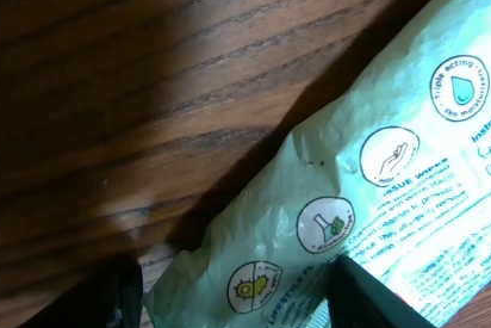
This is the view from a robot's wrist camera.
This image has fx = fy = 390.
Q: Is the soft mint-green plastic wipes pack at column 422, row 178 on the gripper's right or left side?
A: Going by the photo, right.
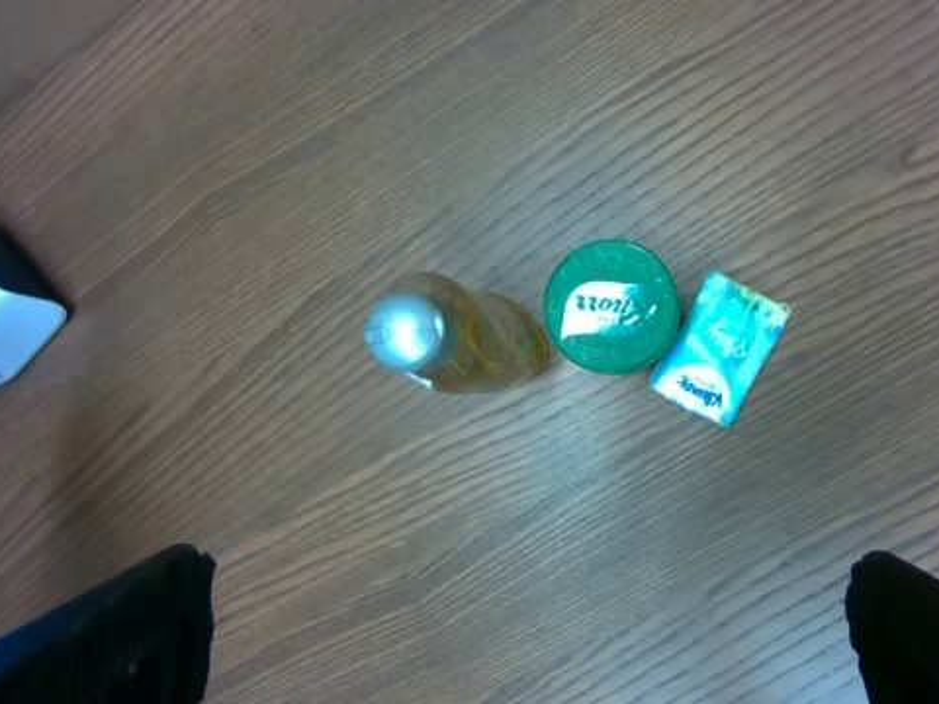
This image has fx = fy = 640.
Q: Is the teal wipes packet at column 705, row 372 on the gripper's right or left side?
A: Going by the photo, right.
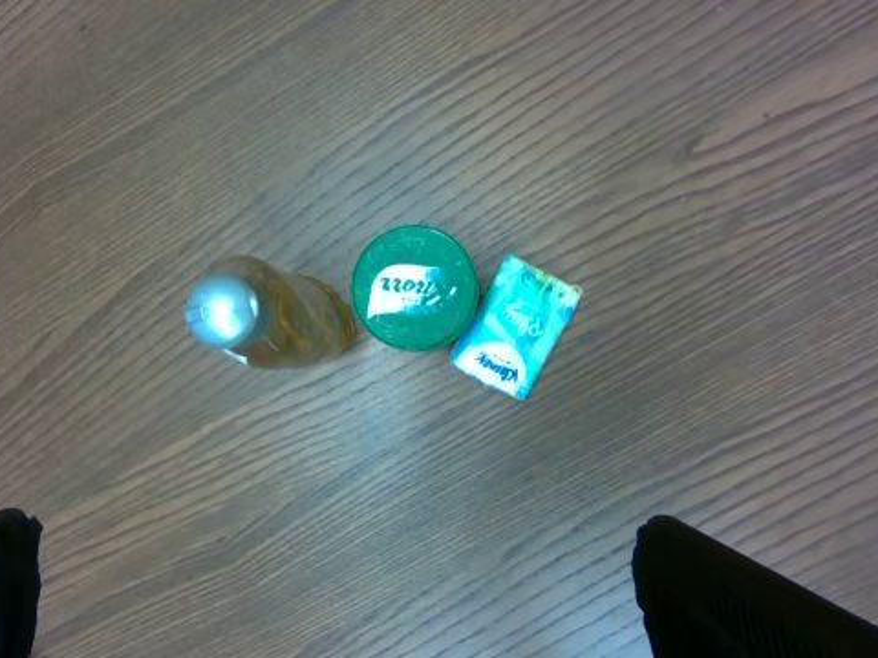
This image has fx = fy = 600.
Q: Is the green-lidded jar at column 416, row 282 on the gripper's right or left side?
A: Going by the photo, right.
